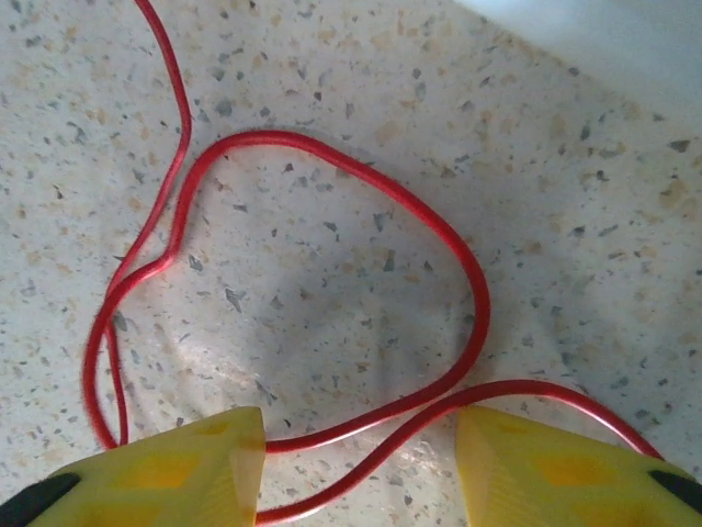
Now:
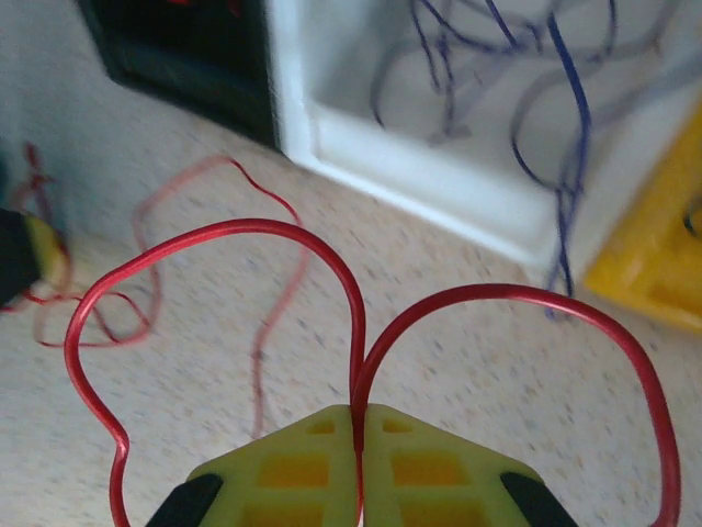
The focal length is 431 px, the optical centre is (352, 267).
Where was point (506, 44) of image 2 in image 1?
out of view
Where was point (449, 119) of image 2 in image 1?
out of view
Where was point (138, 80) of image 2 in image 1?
out of view
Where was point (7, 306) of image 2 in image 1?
out of view
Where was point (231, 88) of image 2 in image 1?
out of view
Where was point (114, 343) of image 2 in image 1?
out of view
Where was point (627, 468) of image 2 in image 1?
out of view
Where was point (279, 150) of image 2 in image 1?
out of view
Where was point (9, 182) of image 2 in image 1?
out of view
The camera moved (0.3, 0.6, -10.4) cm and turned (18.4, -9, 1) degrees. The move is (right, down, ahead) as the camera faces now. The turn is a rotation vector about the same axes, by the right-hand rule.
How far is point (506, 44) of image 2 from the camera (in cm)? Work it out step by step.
In image 1: out of view, so can't triangulate
Depth ≈ 18.1 cm
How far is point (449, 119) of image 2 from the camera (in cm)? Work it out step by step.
In image 1: out of view, so can't triangulate
Depth ≈ 18.6 cm
